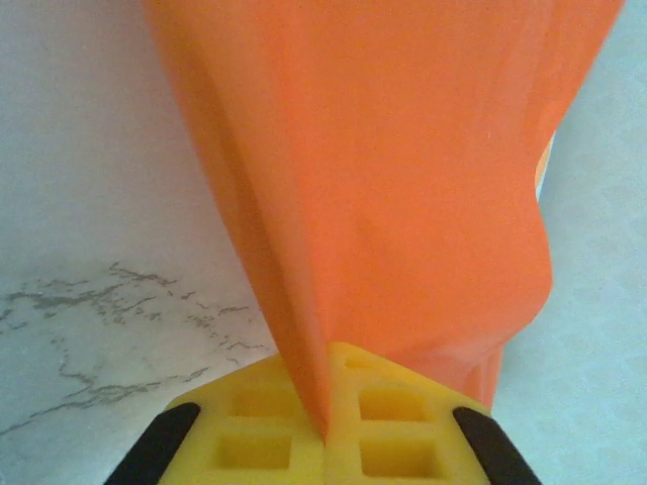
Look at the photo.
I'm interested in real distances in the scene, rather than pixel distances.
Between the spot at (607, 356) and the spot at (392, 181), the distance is 525mm.
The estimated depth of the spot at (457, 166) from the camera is 162mm.
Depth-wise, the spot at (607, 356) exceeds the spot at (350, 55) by 395mm.
